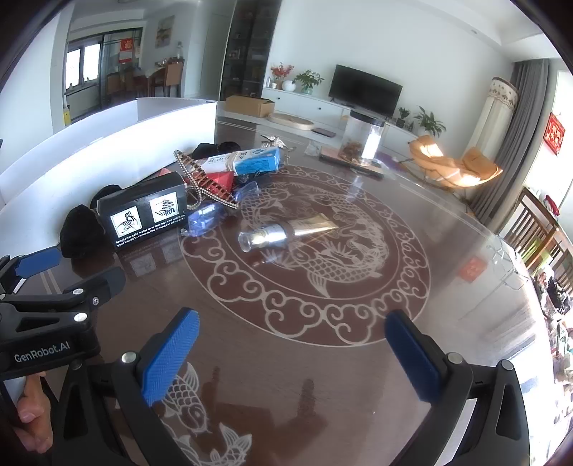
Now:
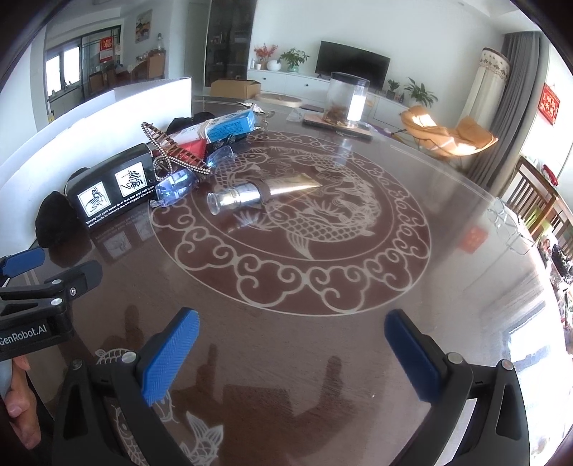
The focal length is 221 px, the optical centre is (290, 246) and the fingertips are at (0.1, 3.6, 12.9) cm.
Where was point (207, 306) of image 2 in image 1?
[239, 334]
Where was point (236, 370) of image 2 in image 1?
[264, 389]
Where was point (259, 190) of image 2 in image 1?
[285, 232]
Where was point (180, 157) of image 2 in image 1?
[211, 190]
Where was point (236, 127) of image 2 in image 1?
[264, 164]
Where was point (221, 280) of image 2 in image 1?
[252, 312]
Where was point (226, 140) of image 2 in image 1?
[253, 175]
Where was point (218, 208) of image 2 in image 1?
[249, 247]
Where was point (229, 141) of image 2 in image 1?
[254, 176]
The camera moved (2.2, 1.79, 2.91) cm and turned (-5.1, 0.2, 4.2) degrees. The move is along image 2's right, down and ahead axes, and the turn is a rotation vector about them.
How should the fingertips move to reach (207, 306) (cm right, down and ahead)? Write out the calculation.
In image 1: (239, 334)
Lens distortion: too large to triangulate
Estimated depth ≈ 14.8 cm
Right of the camera ≈ -6.0 cm
Down from the camera ≈ 4.3 cm
Offset = (right, down, depth) - fingertips = (-6.0, 4.3, 14.8) - (0.1, 3.6, 12.9) = (-6.1, 0.7, 1.9) cm
Is that point where the fingertips would close? no
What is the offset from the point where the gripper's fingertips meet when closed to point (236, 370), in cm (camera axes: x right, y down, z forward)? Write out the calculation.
In image 1: (264, 389)
Lens distortion: too large to triangulate
Estimated depth ≈ 12.2 cm
Right of the camera ≈ -3.4 cm
Down from the camera ≈ 7.9 cm
Offset = (right, down, depth) - fingertips = (-3.4, 7.9, 12.2) - (0.1, 3.6, 12.9) = (-3.5, 4.3, -0.7) cm
Is that point where the fingertips would close? no
